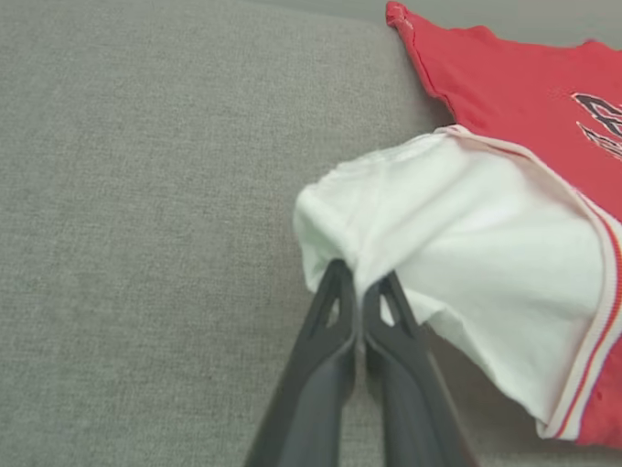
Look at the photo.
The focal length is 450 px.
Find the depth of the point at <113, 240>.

Approximately 207 millimetres.

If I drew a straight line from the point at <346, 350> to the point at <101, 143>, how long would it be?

Roughly 212 millimetres in a straight line.

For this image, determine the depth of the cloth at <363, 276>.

Around 92 millimetres.

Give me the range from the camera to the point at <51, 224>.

210 millimetres.

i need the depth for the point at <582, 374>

Close to 132 millimetres.

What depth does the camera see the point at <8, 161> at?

That's 229 millimetres.

